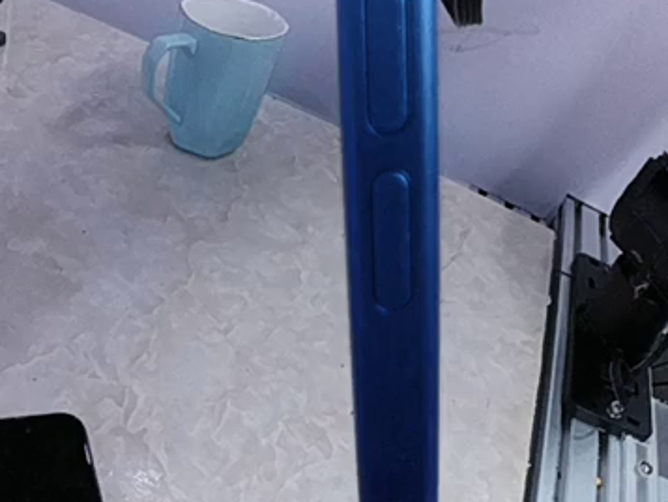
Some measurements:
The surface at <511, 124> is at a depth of 25.6 inches.
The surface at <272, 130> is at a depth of 22.8 inches.
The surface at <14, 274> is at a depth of 14.2 inches.
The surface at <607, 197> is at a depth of 25.8 inches.
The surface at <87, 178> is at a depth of 17.7 inches.
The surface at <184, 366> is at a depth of 14.0 inches.
